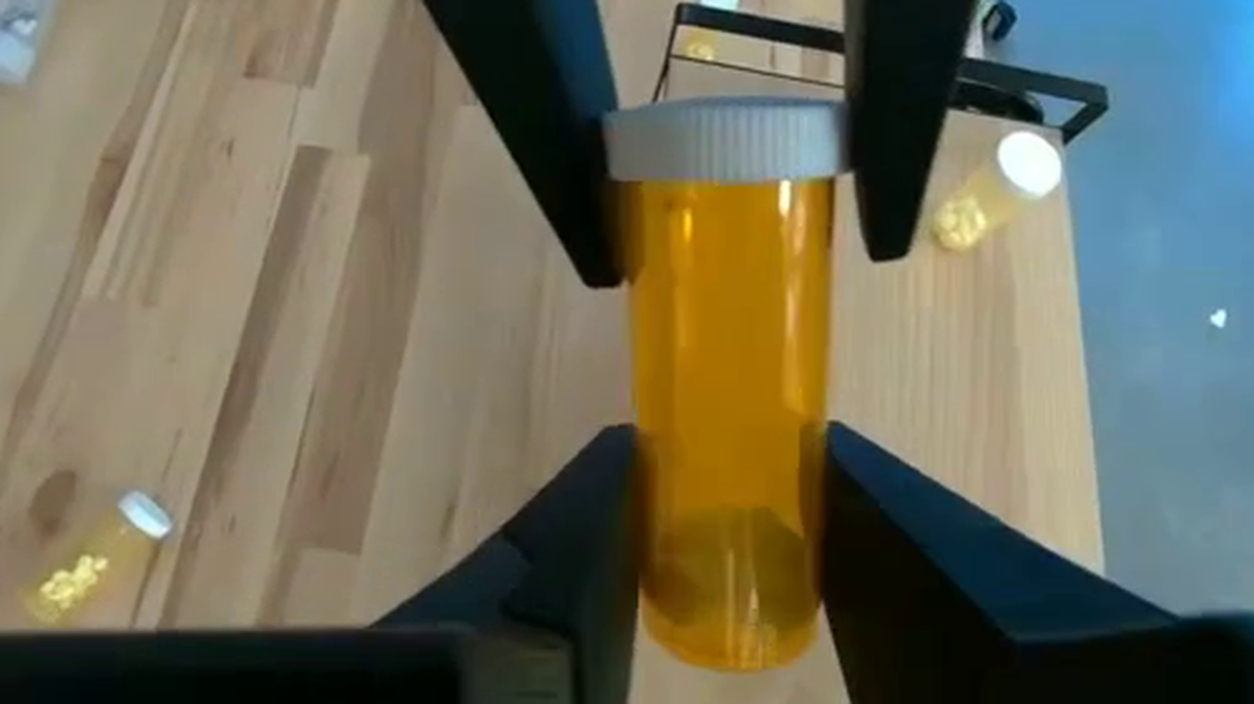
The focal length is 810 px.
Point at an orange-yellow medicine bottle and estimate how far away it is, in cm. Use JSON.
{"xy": [725, 164], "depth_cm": 8.2}
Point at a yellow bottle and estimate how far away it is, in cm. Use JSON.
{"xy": [1016, 179], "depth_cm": 31.0}
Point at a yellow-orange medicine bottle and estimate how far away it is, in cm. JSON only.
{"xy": [111, 556], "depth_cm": 39.9}
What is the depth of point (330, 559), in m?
0.416
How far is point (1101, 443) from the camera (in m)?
1.476
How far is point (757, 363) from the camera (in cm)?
8.8
